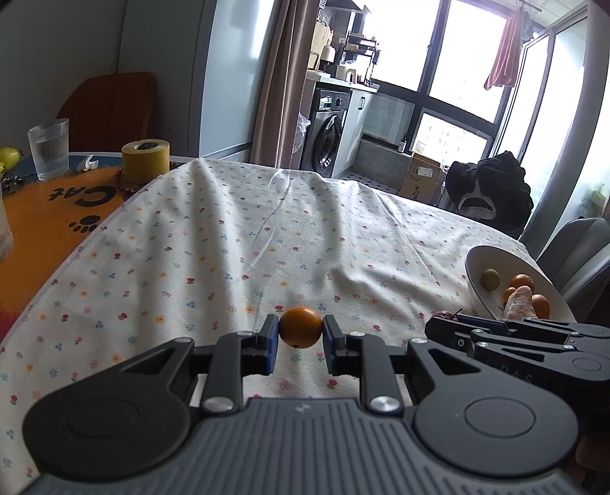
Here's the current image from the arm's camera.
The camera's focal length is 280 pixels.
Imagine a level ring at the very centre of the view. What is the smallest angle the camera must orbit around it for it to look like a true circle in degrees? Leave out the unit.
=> 55
